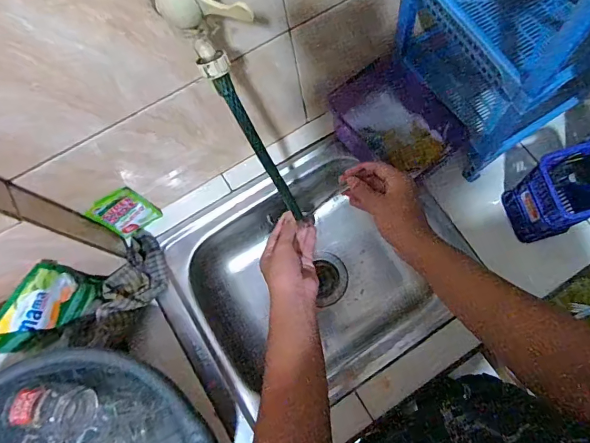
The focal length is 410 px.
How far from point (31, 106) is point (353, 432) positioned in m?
0.597

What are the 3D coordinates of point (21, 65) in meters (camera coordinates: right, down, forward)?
(-0.258, -0.150, 0.434)

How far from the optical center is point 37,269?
0.625 m

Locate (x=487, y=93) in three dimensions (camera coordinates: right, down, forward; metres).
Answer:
(0.318, -0.211, 0.644)

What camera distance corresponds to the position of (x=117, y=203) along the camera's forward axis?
71.6cm

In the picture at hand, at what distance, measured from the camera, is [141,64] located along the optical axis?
0.494 meters

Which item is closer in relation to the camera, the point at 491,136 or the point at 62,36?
the point at 62,36

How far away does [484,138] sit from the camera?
68.1 centimetres

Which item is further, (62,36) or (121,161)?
(121,161)

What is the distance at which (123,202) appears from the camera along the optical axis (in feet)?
2.367

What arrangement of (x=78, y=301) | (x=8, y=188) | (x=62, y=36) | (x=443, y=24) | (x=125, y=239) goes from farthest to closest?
1. (x=125, y=239)
2. (x=78, y=301)
3. (x=443, y=24)
4. (x=8, y=188)
5. (x=62, y=36)

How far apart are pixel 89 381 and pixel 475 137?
2.304ft

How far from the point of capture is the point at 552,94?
0.591 meters

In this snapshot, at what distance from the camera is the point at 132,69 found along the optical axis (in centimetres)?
49.5

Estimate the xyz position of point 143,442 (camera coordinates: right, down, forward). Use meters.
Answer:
(-0.214, 0.320, 0.637)

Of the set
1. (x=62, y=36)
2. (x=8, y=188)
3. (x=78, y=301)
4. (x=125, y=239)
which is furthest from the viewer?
(x=125, y=239)

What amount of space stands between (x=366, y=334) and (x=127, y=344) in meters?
0.418

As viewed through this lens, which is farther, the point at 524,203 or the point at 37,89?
the point at 524,203

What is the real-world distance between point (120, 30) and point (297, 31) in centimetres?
23.4

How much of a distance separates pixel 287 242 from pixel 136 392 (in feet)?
1.020

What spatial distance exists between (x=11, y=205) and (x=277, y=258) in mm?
324

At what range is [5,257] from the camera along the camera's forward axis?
623mm

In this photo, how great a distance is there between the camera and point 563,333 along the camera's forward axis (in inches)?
16.01
